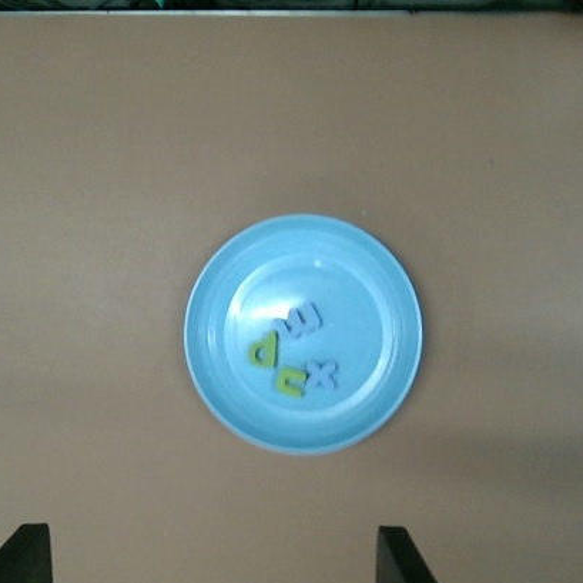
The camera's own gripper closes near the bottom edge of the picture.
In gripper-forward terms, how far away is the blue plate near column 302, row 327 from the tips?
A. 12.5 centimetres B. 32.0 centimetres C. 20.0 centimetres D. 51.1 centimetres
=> B
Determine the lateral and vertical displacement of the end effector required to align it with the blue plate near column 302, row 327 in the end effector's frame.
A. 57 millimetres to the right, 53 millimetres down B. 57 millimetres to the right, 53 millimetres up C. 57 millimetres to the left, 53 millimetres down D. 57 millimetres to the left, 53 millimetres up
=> B
